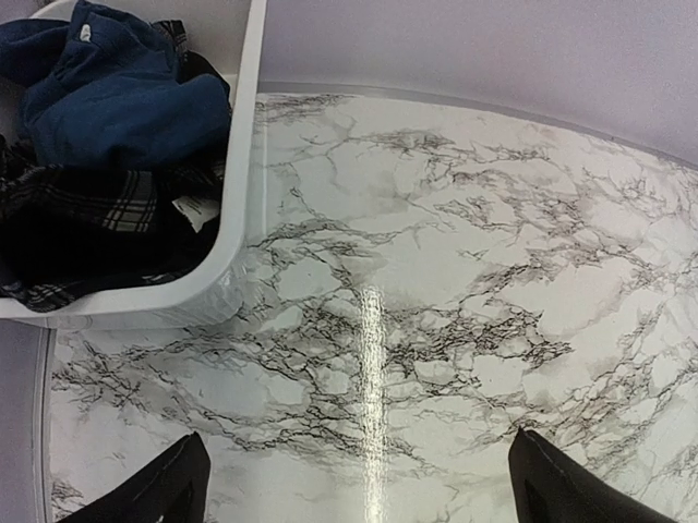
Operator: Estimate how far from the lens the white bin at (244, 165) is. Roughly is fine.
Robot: 18 centimetres
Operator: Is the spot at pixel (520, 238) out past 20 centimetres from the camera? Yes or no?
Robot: yes
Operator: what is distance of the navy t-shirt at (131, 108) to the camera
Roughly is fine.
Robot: 18 centimetres
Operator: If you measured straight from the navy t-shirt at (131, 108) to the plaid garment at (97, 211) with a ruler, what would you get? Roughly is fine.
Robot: 7 centimetres
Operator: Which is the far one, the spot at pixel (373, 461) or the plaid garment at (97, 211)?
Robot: the spot at pixel (373, 461)
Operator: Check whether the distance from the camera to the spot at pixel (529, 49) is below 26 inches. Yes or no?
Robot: yes
